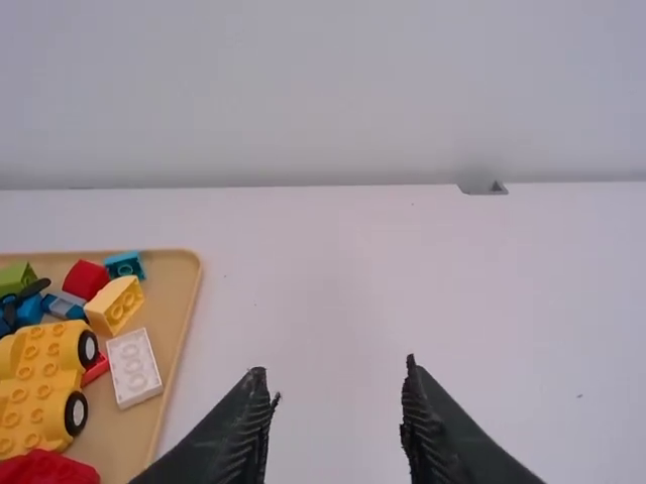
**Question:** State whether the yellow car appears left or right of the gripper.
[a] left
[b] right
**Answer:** [a] left

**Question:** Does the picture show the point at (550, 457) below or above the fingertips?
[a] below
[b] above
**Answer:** [a] below

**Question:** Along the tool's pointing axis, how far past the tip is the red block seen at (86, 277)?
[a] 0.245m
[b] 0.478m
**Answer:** [a] 0.245m

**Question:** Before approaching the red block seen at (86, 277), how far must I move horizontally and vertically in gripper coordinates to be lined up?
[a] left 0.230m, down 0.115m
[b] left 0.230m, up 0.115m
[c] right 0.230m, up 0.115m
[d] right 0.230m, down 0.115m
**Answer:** [a] left 0.230m, down 0.115m

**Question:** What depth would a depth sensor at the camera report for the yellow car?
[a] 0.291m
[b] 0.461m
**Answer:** [a] 0.291m

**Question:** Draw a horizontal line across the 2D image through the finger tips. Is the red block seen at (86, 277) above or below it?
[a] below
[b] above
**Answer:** [b] above

